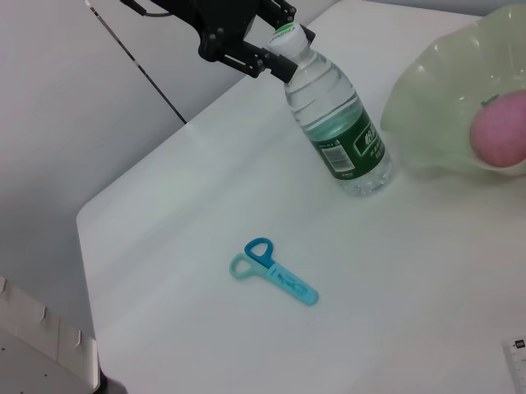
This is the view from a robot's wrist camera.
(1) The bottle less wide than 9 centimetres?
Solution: yes
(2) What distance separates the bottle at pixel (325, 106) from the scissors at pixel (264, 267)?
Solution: 16.8 centimetres
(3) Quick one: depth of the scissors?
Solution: 49.0 centimetres
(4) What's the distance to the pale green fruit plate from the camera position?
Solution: 49.6 centimetres
